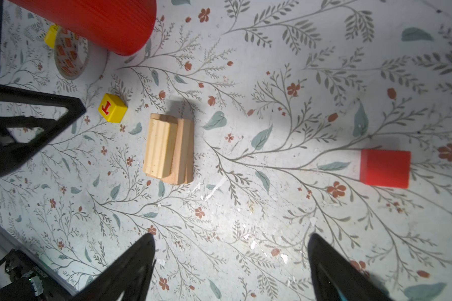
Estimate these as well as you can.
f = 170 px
Question: With x increasing rightward, is the step dx from the red block at pixel (384, 165) to the image centre positive?
(A) no
(B) yes
Answer: A

Question: To find the tape roll at pixel (72, 44) in a copy of this photo flipped top-to-bottom, should you look on the left or right?
(A) right
(B) left
Answer: B

Question: Which side of the red block at pixel (384, 165), left or right in the camera view, faces away from the yellow block at pixel (50, 36)?
(A) left
(B) right
Answer: B

Question: To put the tape roll at pixel (72, 44) dead centre, is aiming the camera a bit more to the left the correct fix?
(A) yes
(B) no
Answer: A

Question: Zoomed in at the bottom of this image and scrolling up, which of the red block at pixel (384, 165) or the yellow block at pixel (50, 36) comes into view first?
(A) the red block
(B) the yellow block
Answer: A

